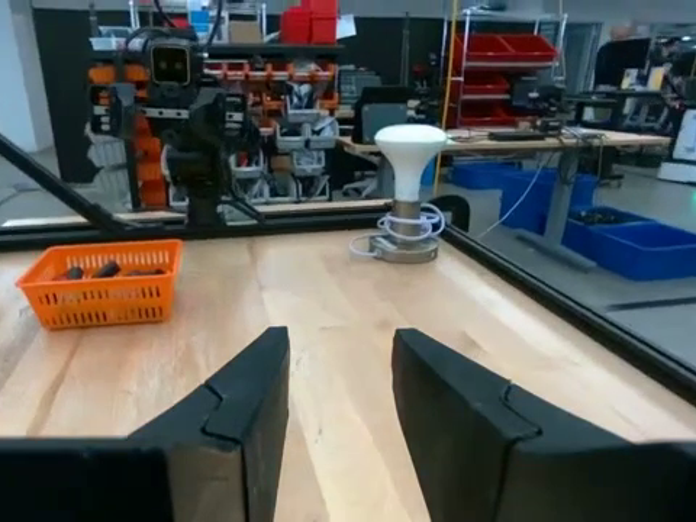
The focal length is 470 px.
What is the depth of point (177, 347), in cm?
44.1
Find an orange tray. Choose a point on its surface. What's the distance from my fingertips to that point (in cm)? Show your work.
Where the fingertips would meet: at (338, 341), depth ≈ 10.9 cm
Orange tray: at (121, 299), depth ≈ 46.5 cm
Forward = object depth - fingertip depth = 46.5 - 10.9 = 35.6 cm
Right of the fingertips ≈ -18.1 cm
Down from the fingertips ≈ 1.9 cm
Straight-line distance = sqrt(forward^2 + right^2 + down^2) = sqrt(35.6^2 + (-18.1)^2 + 1.9^2) = 40.0 cm
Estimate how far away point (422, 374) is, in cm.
8.4
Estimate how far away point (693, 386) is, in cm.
35.6
